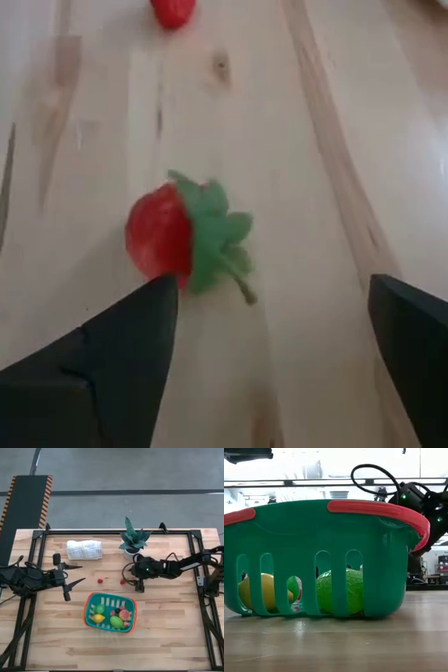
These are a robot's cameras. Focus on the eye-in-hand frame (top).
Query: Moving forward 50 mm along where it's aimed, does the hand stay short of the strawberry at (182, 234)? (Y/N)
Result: N.
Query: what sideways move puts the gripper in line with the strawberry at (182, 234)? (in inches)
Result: Left by 1.2 in.
